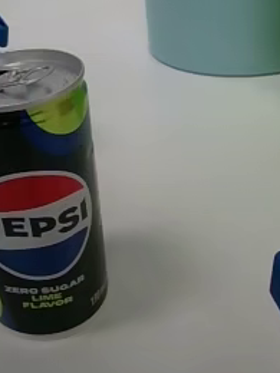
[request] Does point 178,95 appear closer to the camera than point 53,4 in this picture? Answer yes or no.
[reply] Yes
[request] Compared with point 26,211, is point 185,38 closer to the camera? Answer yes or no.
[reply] No
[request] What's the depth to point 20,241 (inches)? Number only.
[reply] 7.9
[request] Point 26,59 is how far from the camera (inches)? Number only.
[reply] 8.0
